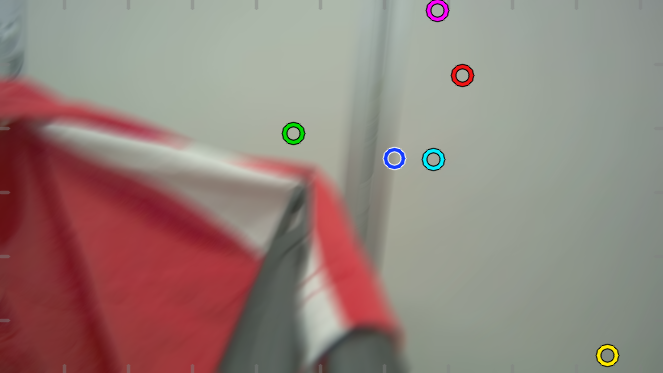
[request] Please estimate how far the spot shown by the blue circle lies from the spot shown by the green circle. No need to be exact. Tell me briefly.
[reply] I get 0.15 m.
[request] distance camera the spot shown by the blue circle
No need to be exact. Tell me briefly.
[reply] The spot shown by the blue circle sits about 0.38 m away.
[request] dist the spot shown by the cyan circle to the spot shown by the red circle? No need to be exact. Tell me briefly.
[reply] Estimated: 0.10 m.
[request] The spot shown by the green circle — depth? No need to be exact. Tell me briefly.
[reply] 0.42 m or so.
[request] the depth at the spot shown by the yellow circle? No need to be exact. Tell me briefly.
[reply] Somewhere near 0.36 m.
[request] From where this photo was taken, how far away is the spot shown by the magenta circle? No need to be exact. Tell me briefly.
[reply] It's about 0.34 m away.
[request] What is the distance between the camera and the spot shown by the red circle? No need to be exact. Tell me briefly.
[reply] The depth is 0.34 m.
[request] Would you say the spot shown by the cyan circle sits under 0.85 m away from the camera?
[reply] yes
